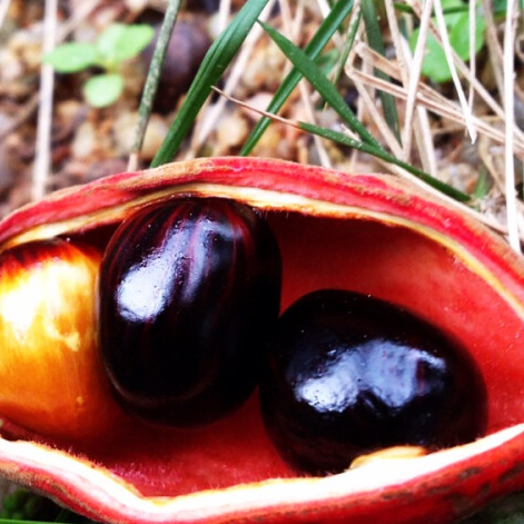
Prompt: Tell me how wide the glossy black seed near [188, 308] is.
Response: ~0.015 meters

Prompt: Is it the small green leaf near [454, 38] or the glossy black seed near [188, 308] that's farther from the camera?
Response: The small green leaf

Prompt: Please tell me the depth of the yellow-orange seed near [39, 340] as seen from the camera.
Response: ~0.134 meters

